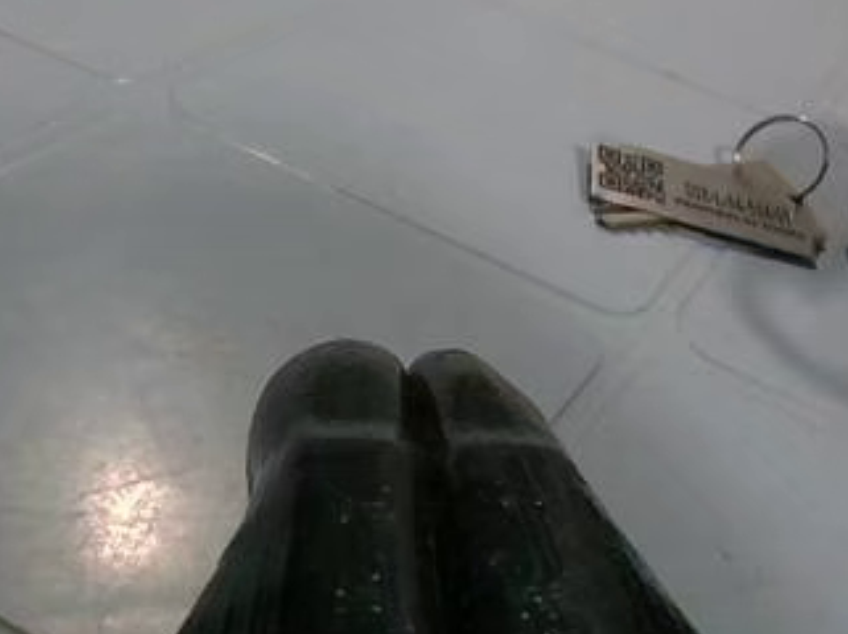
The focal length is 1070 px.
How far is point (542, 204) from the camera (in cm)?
21.8
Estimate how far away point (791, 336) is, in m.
0.202
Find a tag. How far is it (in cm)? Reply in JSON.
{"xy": [746, 204], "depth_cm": 22.9}
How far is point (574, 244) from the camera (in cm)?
20.9
